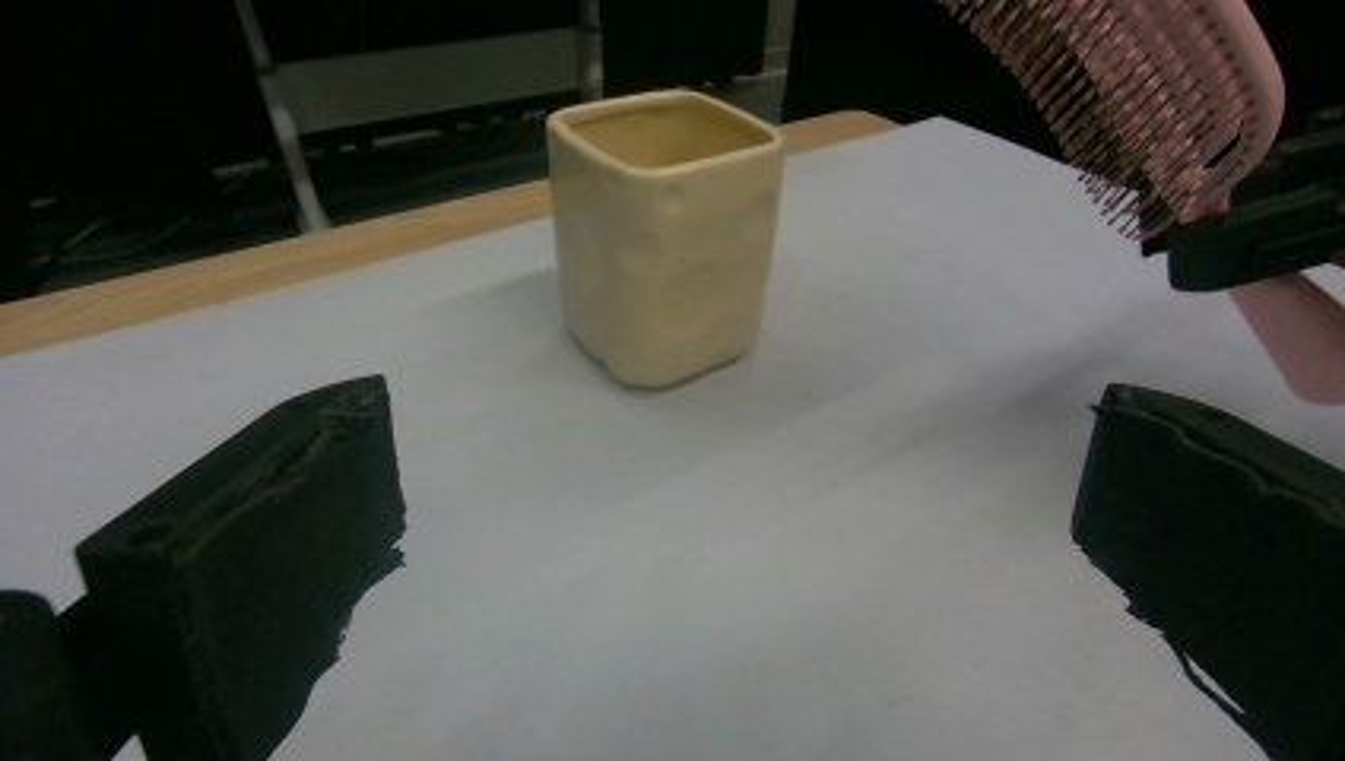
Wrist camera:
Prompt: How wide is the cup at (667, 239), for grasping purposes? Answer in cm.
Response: roughly 9.8 cm

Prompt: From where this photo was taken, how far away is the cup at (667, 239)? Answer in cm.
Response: roughly 27.0 cm

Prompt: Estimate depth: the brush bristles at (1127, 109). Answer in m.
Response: roughly 0.187 m

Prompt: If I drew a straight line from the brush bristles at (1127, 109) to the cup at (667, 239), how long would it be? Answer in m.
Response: roughly 0.152 m

